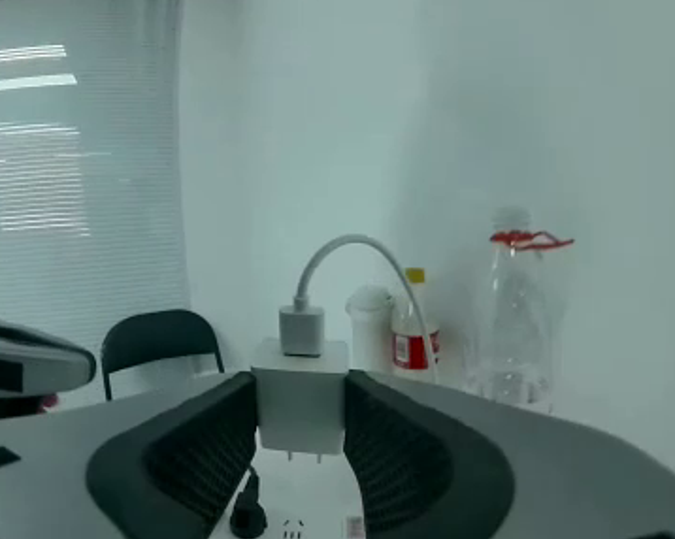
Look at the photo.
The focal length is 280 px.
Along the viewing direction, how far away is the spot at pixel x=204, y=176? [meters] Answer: 1.087 meters
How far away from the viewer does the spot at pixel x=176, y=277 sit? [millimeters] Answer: 1082 millimeters
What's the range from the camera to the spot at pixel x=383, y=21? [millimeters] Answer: 355 millimeters
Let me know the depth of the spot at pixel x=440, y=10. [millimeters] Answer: 275 millimeters
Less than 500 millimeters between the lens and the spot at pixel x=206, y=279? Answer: no
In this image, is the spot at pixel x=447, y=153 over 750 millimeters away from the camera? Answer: no
